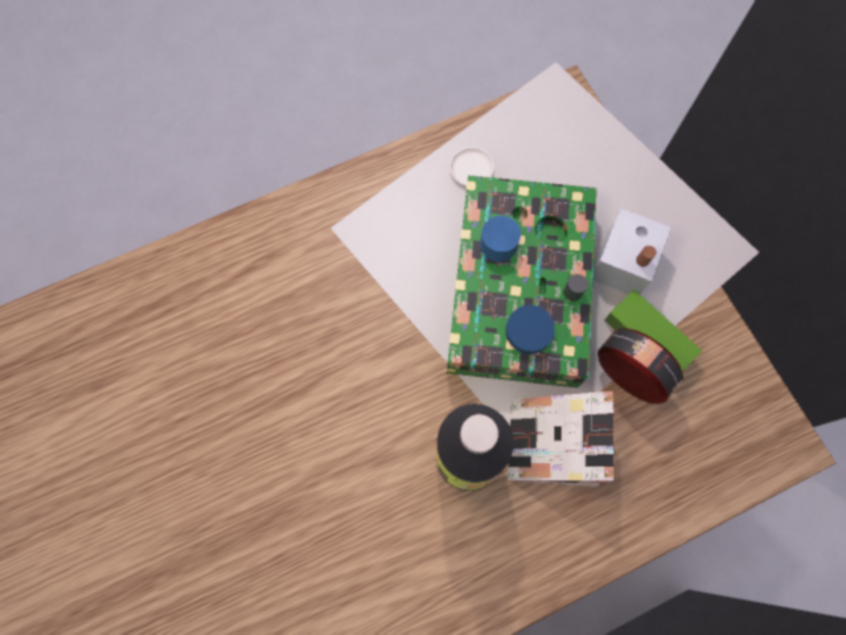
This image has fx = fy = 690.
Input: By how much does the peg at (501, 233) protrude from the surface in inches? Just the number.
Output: 1
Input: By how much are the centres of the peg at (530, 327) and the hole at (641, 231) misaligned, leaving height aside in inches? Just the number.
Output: 7
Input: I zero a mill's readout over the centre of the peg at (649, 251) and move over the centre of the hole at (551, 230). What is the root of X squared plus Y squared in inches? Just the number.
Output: 4
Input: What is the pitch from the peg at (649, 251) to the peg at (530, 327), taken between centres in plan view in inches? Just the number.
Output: 6
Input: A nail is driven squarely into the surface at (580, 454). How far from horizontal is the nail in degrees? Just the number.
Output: 49
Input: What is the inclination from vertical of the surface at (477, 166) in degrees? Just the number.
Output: 90
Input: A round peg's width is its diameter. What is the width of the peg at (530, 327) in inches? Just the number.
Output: 2
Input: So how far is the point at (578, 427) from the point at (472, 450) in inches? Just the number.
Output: 7
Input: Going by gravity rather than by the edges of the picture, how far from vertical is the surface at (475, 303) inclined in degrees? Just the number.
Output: 90
